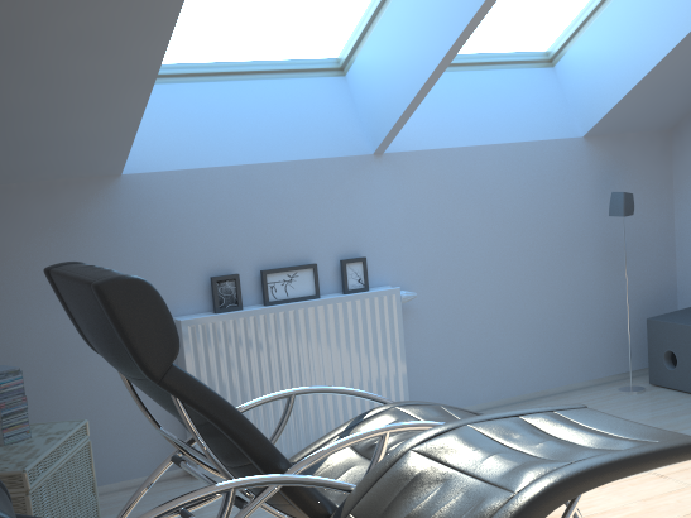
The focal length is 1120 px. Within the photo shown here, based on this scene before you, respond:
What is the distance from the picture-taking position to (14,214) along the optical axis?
522 cm

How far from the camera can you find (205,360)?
18.1 ft

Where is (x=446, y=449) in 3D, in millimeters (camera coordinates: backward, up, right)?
(-3192, -548, 290)

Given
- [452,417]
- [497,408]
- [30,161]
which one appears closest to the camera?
[452,417]

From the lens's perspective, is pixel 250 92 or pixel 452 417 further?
pixel 250 92

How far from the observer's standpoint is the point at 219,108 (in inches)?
228

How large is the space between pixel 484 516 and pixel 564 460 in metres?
0.30

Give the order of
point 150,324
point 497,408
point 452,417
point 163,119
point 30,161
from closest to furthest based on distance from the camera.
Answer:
point 150,324
point 452,417
point 30,161
point 163,119
point 497,408

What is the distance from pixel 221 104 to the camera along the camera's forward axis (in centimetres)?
580

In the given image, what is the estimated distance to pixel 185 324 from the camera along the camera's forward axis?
5450 millimetres

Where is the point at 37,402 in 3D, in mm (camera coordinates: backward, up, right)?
(-5296, -667, -1419)

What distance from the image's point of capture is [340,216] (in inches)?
233

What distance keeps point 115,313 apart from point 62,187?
224 cm

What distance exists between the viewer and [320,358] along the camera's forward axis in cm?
577

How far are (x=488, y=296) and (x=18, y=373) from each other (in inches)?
110

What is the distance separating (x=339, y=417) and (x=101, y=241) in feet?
4.90

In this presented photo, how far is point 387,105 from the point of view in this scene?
577 centimetres

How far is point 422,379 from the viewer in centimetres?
618

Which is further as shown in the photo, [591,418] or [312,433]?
[312,433]

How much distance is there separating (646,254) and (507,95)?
134 cm

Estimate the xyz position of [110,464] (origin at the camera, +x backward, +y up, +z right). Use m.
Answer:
(-5.46, -0.99, -1.13)

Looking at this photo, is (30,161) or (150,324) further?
(30,161)

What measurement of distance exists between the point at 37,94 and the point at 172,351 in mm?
1742
